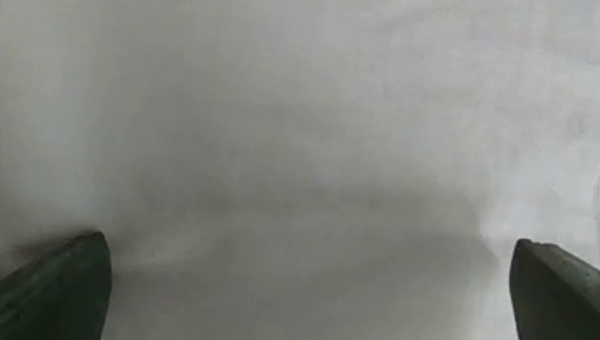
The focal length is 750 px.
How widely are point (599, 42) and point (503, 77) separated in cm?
2.8

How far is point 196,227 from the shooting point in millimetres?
138

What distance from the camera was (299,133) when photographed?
0.463ft

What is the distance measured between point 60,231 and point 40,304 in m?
0.021

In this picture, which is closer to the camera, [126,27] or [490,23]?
[126,27]

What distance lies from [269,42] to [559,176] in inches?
2.81

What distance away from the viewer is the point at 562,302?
0.404 ft

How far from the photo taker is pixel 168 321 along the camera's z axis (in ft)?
0.453

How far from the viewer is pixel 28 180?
0.129 metres

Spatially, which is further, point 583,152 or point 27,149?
point 583,152

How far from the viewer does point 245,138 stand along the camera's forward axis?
138mm

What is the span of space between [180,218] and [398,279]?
4.5 cm

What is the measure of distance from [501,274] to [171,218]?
0.070 metres

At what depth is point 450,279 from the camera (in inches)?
6.05

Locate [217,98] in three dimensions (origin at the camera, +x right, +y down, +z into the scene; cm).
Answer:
(-1.5, -1.3, 13.7)

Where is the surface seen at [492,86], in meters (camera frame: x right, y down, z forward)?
(0.041, -0.018, 0.158)

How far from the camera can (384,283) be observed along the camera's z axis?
0.488 feet

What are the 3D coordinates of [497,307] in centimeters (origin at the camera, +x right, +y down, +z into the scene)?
(4.2, 2.9, 15.9)

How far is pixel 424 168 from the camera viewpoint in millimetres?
151

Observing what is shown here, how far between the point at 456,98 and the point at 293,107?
0.118ft

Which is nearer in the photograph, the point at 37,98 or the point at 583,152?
the point at 37,98
